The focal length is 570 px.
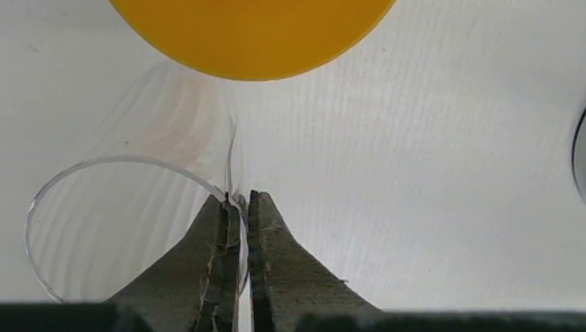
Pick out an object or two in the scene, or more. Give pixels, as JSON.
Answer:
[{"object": "clear wine glass", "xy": [108, 240]}]

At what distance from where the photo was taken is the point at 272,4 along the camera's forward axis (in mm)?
147

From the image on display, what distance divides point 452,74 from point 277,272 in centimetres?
27.2

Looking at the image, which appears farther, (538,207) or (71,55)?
(538,207)

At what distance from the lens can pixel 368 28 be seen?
0.150 m

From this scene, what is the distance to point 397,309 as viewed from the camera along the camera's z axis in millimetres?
427

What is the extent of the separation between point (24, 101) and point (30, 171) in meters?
0.051

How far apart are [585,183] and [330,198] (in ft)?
0.514

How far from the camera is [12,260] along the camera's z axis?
0.403 meters

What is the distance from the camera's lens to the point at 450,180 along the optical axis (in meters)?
0.372

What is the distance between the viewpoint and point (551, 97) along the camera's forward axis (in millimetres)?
345

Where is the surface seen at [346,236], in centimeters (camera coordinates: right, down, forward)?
(3.5, 4.8, 39.5)

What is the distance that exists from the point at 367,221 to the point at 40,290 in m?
0.247

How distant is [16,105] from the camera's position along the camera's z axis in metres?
0.342

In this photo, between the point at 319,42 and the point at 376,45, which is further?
the point at 376,45

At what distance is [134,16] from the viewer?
148mm

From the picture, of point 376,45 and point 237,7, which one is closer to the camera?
point 237,7

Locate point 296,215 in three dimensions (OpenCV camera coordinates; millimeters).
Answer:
(1, 33, 385)
